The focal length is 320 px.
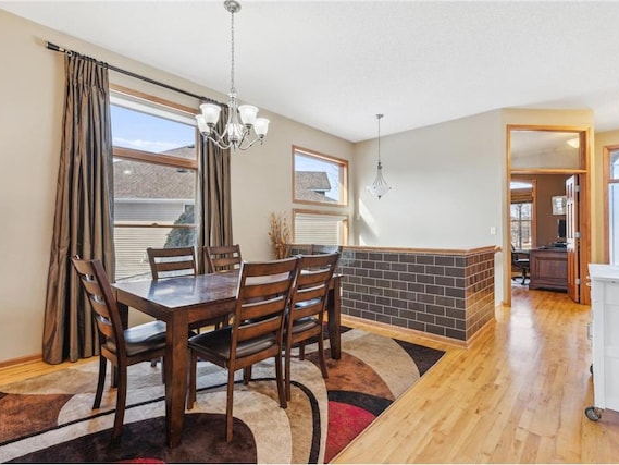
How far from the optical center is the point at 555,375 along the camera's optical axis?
2.45 meters

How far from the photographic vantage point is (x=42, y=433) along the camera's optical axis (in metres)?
1.86

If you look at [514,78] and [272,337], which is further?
[514,78]

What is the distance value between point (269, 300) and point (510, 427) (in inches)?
62.2

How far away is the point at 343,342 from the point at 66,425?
217cm

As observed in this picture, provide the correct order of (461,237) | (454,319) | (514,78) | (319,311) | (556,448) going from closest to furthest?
1. (556,448)
2. (319,311)
3. (454,319)
4. (514,78)
5. (461,237)

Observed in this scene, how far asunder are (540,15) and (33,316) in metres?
4.95

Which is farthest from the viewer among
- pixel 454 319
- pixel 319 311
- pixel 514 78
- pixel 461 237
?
pixel 461 237

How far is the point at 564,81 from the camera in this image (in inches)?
144

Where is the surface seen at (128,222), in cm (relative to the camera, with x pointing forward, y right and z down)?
(349, -192, -10)

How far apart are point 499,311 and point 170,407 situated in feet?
13.9

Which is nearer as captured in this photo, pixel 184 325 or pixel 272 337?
pixel 184 325

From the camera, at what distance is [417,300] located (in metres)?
3.35

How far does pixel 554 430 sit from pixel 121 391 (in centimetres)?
241

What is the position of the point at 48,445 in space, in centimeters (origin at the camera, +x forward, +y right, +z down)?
(176, -139, 113)

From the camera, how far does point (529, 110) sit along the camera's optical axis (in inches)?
180

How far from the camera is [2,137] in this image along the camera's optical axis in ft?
8.90

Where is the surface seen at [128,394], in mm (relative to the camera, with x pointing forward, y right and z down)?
(2266, -1243, 1120)

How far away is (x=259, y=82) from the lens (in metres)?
3.86

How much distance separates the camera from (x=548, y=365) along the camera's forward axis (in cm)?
263

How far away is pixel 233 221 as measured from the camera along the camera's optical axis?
4306 mm

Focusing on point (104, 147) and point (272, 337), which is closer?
point (272, 337)

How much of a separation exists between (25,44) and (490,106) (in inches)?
207
